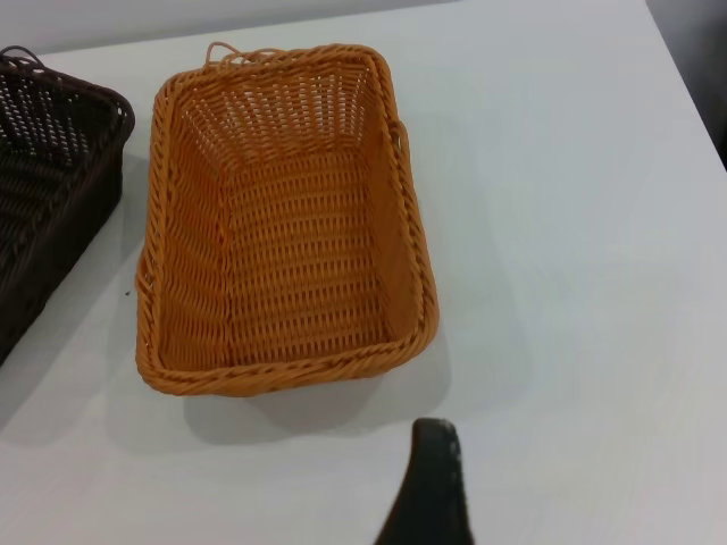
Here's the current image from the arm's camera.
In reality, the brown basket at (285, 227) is 19.9 centimetres wide.
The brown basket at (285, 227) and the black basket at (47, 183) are 23.7 centimetres apart.
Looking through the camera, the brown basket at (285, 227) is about 59.2 centimetres away.
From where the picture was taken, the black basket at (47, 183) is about 64.6 centimetres away.
